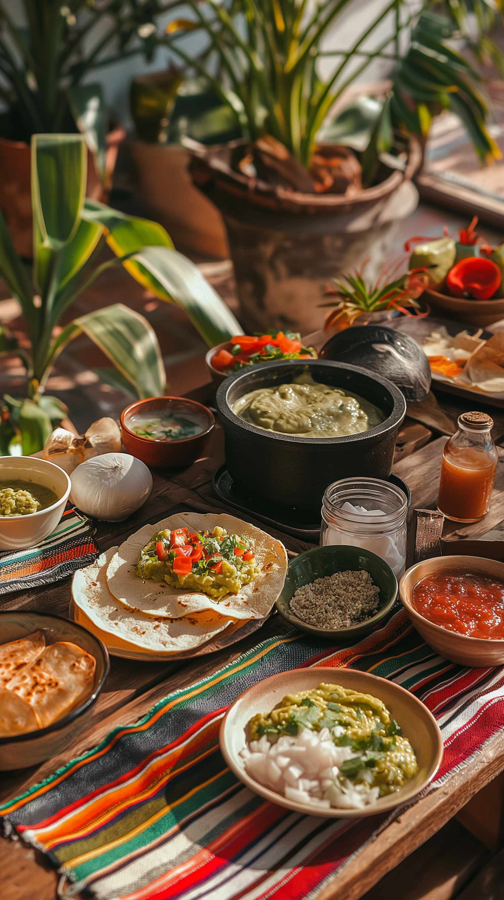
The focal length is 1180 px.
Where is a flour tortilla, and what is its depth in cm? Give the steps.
Position in the image: (191, 600)
Edge pixels: (107, 577), (285, 570)
Size in the image = √((285 - 107)² + (577 - 570)²) = 178 px
Real size ≈ 16.8 cm
Distance from the camera = focal length · real size / size in the image = 1180 · 16.8 / 178 = 111.4 cm
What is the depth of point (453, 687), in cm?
104.6
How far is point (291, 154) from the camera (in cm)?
246.5
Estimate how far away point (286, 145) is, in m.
2.477
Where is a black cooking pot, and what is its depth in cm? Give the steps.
Position in the image: (306, 456)
Edge pixels: (225, 447), (402, 420)
Size in the image = √((402 - 225)² + (447 - 420)²) = 179 px
Real size ≈ 18.4 cm
Distance from the camera = focal length · real size / size in the image = 1180 · 18.4 / 179 = 121.3 cm
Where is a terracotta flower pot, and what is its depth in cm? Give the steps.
Position in the image: (299, 236)
Edge pixels: (227, 236), (394, 234)
Size in the image = √((394 - 227)² + (236 - 234)²) = 167 px
Real size ≈ 33.6 cm
Distance from the camera = focal length · real size / size in the image = 1180 · 33.6 / 167 = 237.4 cm
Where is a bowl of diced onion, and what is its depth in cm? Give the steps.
Position in the image: (309, 680)
Edge pixels: (219, 733), (442, 742)
Size in the image = √((442 - 219)² + (742 - 733)²) = 223 px
Real size ≈ 18.4 cm
Distance from the camera = focal length · real size / size in the image = 1180 · 18.4 / 223 = 97.4 cm
